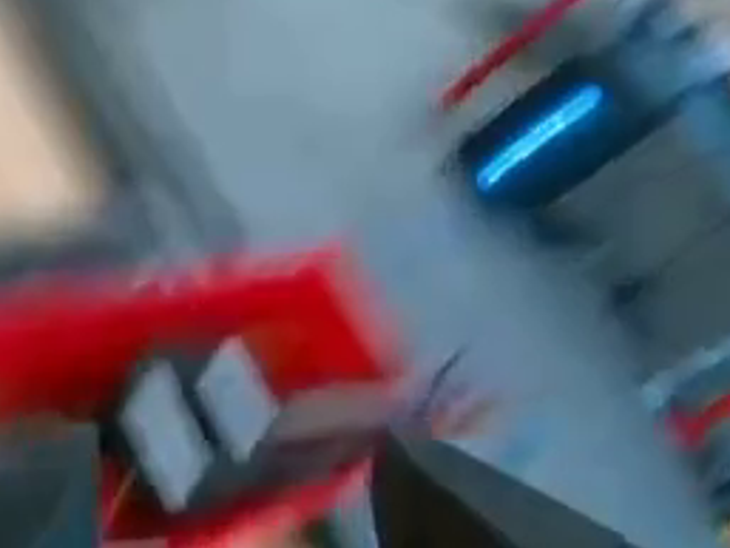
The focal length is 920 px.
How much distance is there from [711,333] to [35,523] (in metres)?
3.170

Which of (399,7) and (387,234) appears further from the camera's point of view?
(399,7)

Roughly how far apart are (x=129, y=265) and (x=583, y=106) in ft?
7.775

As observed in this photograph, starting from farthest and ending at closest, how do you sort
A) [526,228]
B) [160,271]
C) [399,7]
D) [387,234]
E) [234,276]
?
[399,7], [526,228], [387,234], [160,271], [234,276]

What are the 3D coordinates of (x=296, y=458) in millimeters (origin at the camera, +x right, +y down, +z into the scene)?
(-30, 78, 391)

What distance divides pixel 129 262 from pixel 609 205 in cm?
288.6

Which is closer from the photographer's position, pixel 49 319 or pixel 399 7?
pixel 49 319

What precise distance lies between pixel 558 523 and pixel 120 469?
0.290 meters

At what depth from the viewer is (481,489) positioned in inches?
3.48

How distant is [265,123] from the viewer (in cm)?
229.9

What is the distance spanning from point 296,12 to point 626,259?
1.315 m

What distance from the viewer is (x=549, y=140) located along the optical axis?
2723mm

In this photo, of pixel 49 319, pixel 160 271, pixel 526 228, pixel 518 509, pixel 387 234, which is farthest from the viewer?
pixel 526 228

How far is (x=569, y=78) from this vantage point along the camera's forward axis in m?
2.701

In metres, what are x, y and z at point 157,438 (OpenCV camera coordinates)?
(-0.080, 0.064, 0.347)

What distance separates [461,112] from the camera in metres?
3.191

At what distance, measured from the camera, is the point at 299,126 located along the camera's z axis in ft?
7.907

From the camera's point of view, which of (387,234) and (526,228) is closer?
(387,234)

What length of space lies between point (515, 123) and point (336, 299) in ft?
7.895

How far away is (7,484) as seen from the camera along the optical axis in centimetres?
7.8

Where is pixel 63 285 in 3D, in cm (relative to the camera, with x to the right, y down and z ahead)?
(-14.0, 0.5, 41.0)

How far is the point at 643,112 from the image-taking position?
9.110ft

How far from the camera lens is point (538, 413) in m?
2.486
